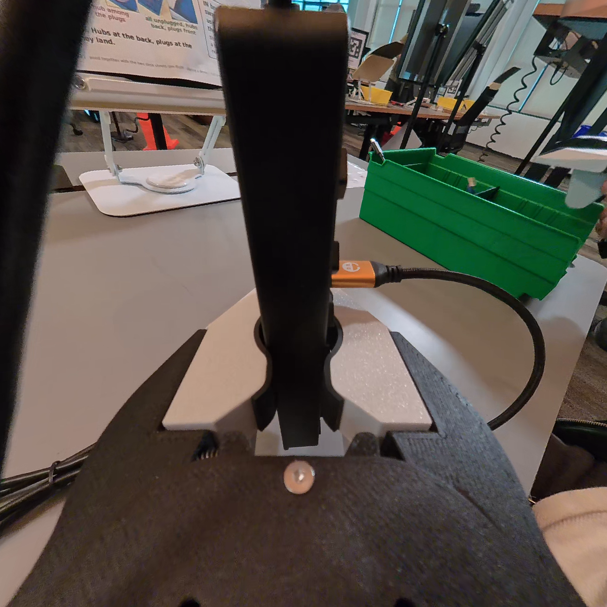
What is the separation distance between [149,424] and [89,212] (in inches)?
15.60

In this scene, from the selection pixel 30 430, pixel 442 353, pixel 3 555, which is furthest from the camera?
pixel 442 353

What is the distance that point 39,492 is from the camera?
5.31 inches

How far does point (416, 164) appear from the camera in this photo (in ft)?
1.593

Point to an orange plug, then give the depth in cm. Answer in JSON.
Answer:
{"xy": [353, 274], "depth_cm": 9.9}

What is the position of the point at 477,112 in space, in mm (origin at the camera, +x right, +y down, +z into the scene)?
(2023, -2225, 2960)

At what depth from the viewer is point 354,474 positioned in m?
0.051

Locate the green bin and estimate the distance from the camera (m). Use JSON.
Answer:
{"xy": [460, 229], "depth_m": 0.335}

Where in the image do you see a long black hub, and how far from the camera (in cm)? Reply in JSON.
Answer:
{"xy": [282, 164], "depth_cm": 5.1}

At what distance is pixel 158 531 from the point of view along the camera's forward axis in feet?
0.141

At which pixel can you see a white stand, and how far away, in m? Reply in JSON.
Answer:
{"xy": [157, 190], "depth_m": 0.398}

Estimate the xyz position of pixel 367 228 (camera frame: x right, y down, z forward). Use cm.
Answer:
(10.8, -12.6, 43.1)

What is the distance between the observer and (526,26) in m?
4.630

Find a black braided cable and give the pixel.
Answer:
(512, 305)

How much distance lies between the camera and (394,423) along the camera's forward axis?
6.4 centimetres

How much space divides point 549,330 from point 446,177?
33.6 centimetres

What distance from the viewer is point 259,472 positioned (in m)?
0.051

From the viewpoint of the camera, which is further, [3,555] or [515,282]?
[515,282]

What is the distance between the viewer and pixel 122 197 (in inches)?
14.61

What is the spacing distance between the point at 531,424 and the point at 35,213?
311 millimetres

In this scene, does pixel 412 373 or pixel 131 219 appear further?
pixel 131 219

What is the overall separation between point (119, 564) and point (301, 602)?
29 mm
